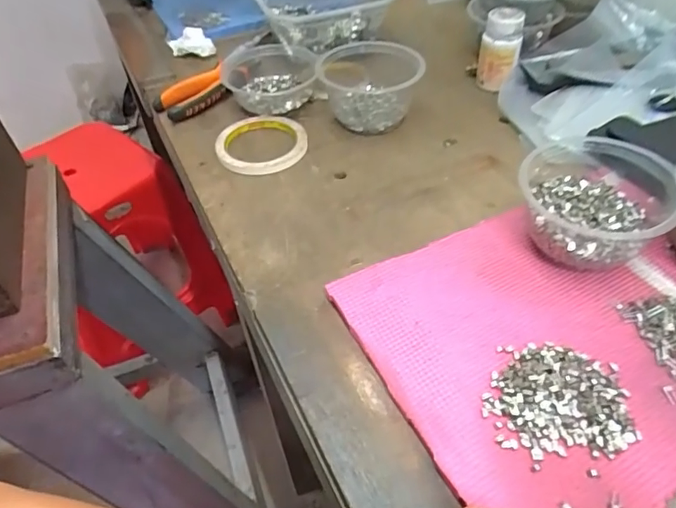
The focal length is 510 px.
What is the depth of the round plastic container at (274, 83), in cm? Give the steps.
Edge pixels: (220, 77), (316, 77)
Physical size ~ 11.6 cm
Size in the image = 316 - 220 = 96 px
Distance from the camera = focal length * physical size / size in the image = 510 * 11.6 / 96 = 61.6 cm
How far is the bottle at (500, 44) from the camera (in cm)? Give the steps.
Edge pixels: (508, 6), (491, 92)
Physical size ~ 10.1 cm
Size in the image = sqrt((508 - 491)**2 + (92 - 6)**2) = 88 px
Distance from the camera = focal length * physical size / size in the image = 510 * 10.1 / 88 = 58.5 cm
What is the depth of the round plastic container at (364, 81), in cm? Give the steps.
Edge pixels: (315, 69), (425, 69)
Physical size ~ 12.6 cm
Size in the image = 425 - 315 = 110 px
Distance from the camera = focal length * physical size / size in the image = 510 * 12.6 / 110 = 58.4 cm
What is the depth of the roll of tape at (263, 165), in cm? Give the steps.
Edge pixels: (215, 145), (308, 145)
Physical size ~ 10.2 cm
Size in the image = 308 - 215 = 93 px
Distance from the camera = focal length * physical size / size in the image = 510 * 10.2 / 93 = 55.9 cm
